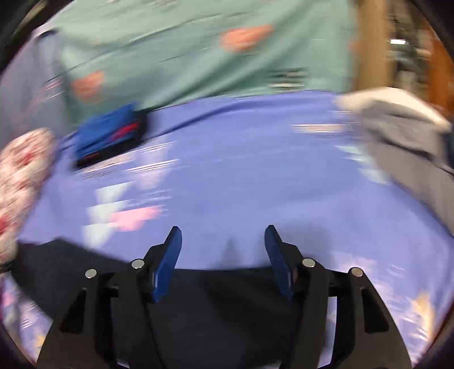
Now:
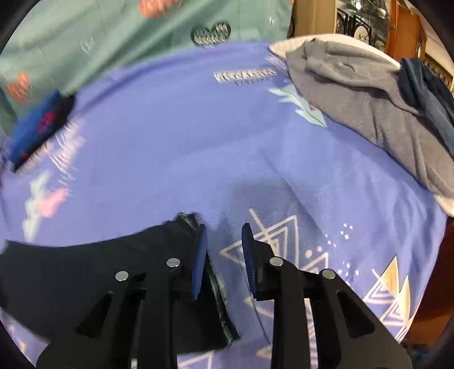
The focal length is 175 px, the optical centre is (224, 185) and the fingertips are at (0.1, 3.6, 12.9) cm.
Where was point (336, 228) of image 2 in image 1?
[385, 267]
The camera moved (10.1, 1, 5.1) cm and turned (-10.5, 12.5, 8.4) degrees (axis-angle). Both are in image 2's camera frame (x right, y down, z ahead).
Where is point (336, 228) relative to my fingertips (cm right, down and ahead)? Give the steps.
Match in image 1: (385, 267)
Lens distortion: too large to triangulate
Estimated depth ~ 16.6 cm
Right of the camera ~ 12.8 cm
Down from the camera ~ 5.0 cm
From the fingertips = (right, down, depth) - fingertips = (12.8, 5.0, 16.6) - (0.1, 3.6, 12.9) = (12.7, 1.4, 3.7) cm
Would closing now pinch that exact spot? no
